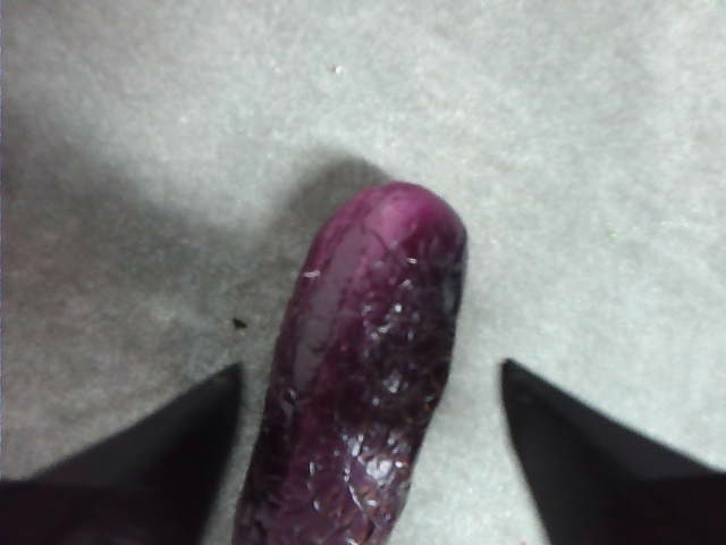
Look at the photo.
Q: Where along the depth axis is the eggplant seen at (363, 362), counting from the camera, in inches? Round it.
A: 4 inches
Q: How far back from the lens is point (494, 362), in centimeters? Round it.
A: 16 centimeters
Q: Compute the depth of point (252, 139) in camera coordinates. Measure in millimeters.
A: 139 millimeters
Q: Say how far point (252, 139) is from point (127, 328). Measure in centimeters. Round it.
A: 6 centimeters
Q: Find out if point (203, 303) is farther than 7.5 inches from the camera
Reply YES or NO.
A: NO
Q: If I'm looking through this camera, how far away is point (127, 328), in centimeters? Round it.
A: 14 centimeters
